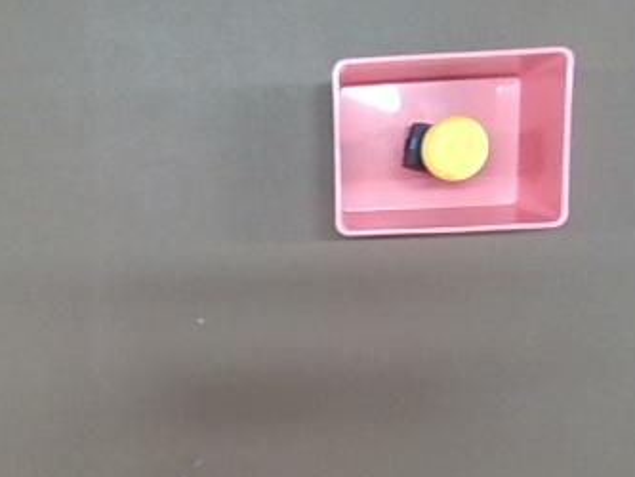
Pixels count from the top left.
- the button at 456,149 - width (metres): 0.041
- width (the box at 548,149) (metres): 0.154
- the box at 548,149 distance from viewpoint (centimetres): 47.6
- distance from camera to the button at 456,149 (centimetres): 44.7
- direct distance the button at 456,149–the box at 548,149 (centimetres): 7.5
